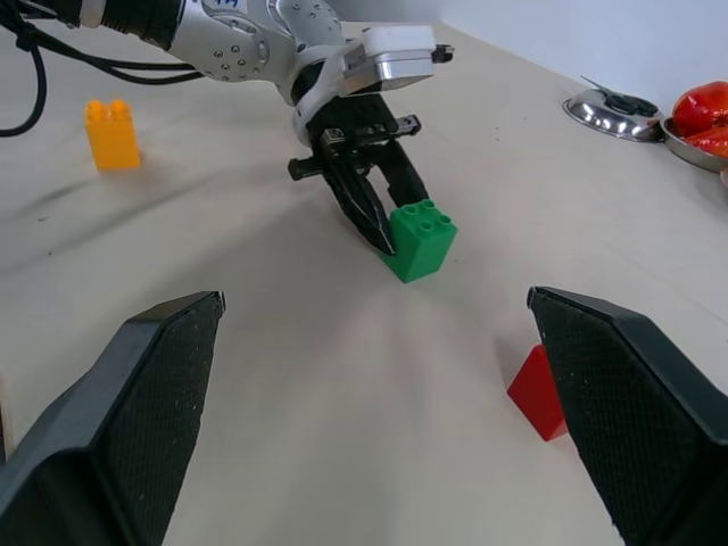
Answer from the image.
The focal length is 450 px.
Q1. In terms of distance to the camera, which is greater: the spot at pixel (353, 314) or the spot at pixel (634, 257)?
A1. the spot at pixel (634, 257)

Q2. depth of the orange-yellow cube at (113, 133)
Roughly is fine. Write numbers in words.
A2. three hundred twelve millimetres

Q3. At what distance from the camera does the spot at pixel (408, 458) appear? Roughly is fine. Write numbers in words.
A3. two hundred millimetres

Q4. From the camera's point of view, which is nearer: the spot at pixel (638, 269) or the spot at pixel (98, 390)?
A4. the spot at pixel (98, 390)

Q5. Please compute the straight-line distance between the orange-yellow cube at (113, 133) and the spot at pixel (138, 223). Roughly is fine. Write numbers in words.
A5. seventy millimetres

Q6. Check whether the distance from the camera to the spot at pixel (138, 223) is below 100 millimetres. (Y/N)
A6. N

